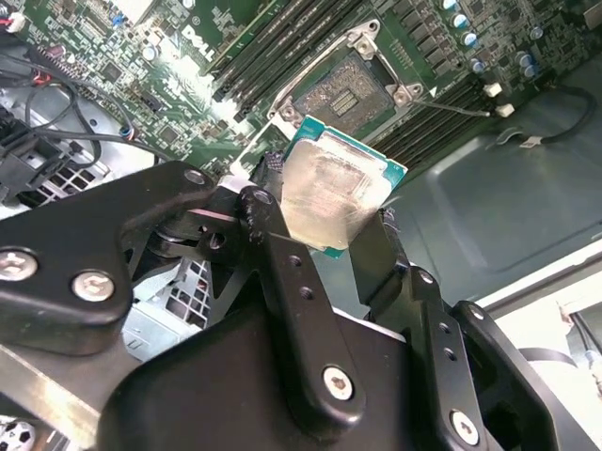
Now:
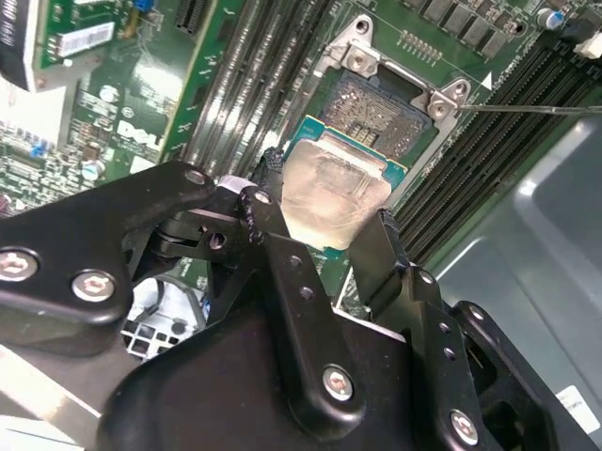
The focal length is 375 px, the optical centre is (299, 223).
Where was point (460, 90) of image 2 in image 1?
[416, 91]
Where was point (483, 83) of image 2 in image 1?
[430, 91]
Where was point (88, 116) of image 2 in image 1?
[165, 12]
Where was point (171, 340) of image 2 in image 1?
hidden
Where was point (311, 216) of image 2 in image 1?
moved
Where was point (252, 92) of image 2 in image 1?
[289, 41]
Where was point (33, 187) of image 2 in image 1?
[91, 49]
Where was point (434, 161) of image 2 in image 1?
[386, 133]
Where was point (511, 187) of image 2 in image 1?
[427, 168]
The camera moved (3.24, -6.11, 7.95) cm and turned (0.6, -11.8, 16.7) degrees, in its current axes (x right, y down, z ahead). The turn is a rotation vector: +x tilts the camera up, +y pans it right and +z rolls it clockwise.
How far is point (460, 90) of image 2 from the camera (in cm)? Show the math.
Match in image 1: (416, 91)
Lens distortion: small
Corrected for the turn = (416, 91) rotated by (-0.6, 11.8, -16.7) degrees = (458, 43)
Disparity in y = 43 − 90 = -47 px
Pixels from centre = 43 − 223 = -180 px
Depth = (focal length × move down − pixels from centre × move ahead) / disparity = (375 × (-6.11) − (-180) × 7.95) / (-47) = (-2291.25 − (-1431)) / (-47) = -860.25 / (-47) = 18.3 cm
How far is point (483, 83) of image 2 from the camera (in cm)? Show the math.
Match in image 1: (430, 91)
Lens distortion: small
Corrected for the turn = (430, 91) rotated by (-0.6, 11.8, -16.7) degrees = (474, 37)
Disparity in y = 37 − 83 = -46 px
Pixels from centre = 37 − 223 = -186 px
Depth = (focal length × move down − pixels from centre × move ahead) / disparity = (375 × (-6.11) − (-186) × 7.95) / (-46) = (-2291.25 − (-1478.7)) / (-46) = -812.55 / (-46) = 17.7 cm
